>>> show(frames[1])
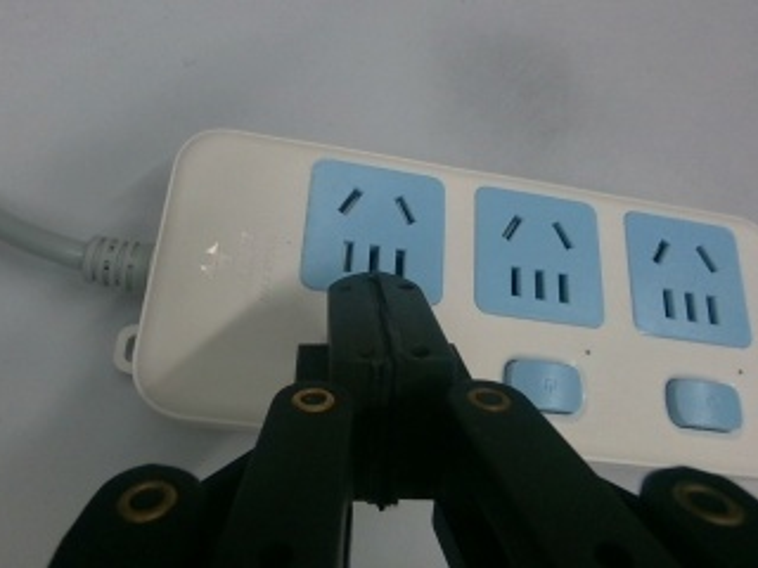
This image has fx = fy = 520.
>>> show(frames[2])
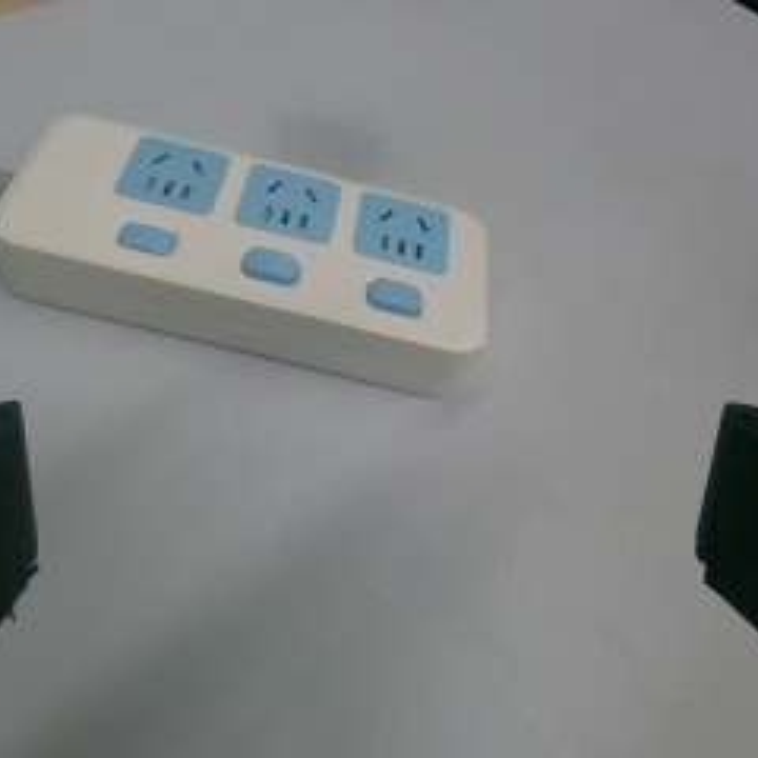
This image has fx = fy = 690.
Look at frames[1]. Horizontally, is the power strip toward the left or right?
right
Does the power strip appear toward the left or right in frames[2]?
left
